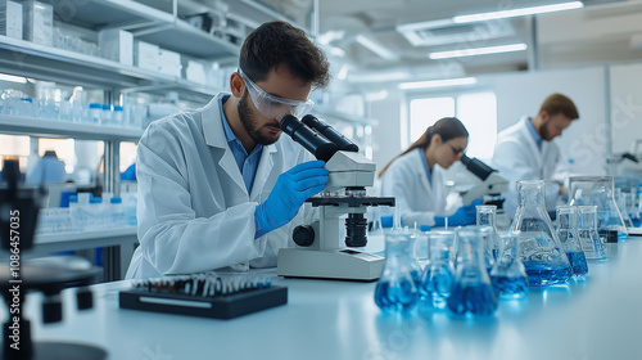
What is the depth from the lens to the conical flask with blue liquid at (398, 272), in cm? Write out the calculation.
Edge pixels: (397, 232), (397, 312)
Real size across the line of sight ≈ 14.0 cm
Size in the image = 312 − 232 = 80 px
Focal length ≈ 510 px
Distance from the camera = focal length × real size / size in the image = 510 × 14.0 / 80 = 89.2 cm
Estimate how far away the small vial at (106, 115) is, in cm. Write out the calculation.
Edge pixels: (106, 104), (105, 124)
Real size across the line of sight ≈ 12.3 cm
Size in the image = √((106 − 105)² + (124 − 104)²) = 20 px
Distance from the camera = focal length × real size / size in the image = 510 × 12.3 / 20 = 313.6 cm
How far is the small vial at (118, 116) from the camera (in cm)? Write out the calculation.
Edge pixels: (117, 105), (117, 124)
Real size across the line of sight ≈ 12.4 cm
Size in the image = 124 − 105 = 19 px
Distance from the camera = focal length × real size / size in the image = 510 × 12.4 / 19 = 332.8 cm
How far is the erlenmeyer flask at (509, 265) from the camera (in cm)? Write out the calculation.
Edge pixels: (500, 232), (513, 299)
Real size across the line of sight ≈ 13.5 cm
Size in the image = √((513 − 500)² + (299 − 232)²) = 68 px
Distance from the camera = focal length × real size / size in the image = 510 × 13.5 / 68 = 101.2 cm
